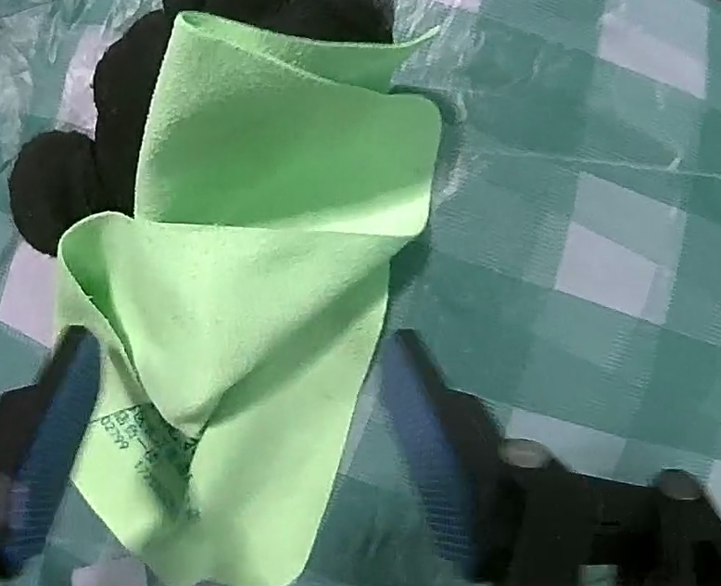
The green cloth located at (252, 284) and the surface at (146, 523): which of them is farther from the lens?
The surface at (146, 523).

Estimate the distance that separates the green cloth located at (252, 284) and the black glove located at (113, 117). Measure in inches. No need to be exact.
2 inches.

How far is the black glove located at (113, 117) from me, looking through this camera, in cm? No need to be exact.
10 centimeters.

